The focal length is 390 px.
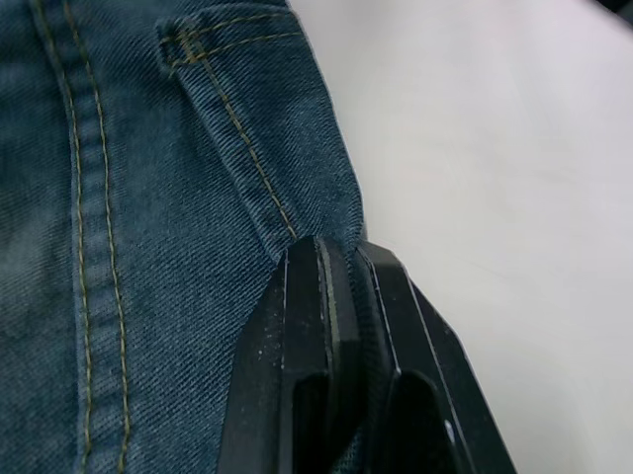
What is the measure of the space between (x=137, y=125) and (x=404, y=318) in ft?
0.28

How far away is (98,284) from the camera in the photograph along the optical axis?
0.09 meters

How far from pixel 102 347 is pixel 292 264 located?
47mm

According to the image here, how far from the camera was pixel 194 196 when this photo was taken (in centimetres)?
10.0

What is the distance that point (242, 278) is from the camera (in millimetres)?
93

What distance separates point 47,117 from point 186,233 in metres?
0.05

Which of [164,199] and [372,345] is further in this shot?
[164,199]

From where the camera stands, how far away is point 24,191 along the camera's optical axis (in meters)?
0.10

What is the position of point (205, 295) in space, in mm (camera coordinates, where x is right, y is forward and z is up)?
(-26, 91, -14)

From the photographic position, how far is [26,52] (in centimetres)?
10.7

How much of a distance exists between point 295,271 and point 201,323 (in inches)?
1.20

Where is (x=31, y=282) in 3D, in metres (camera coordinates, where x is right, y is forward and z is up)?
(-0.065, 0.088, -0.011)

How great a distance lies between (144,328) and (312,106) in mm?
73

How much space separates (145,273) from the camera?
0.09 m

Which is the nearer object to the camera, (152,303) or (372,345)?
(372,345)

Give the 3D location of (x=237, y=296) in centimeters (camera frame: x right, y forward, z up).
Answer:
(-1.8, 9.2, -1.4)

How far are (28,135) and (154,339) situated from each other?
0.215 feet

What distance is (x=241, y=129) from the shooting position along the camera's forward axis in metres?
0.10

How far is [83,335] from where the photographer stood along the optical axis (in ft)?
0.28

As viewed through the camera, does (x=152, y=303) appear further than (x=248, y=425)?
Yes

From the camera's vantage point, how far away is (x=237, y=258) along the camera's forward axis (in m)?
0.10
